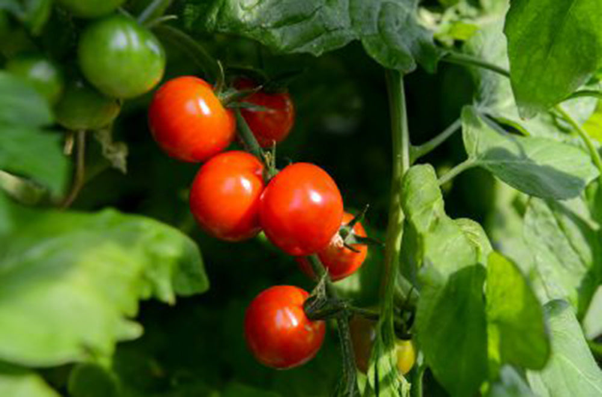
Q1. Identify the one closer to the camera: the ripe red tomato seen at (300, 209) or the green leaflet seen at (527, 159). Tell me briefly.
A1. the ripe red tomato

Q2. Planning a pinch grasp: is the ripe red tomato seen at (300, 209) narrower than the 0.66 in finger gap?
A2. nope

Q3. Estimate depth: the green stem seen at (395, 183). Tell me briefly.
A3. Around 19.5 in.

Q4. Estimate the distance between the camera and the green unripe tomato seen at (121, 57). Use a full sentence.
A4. The camera is 15.7 in from the green unripe tomato seen at (121, 57).

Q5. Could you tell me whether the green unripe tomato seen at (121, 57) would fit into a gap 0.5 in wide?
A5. nope

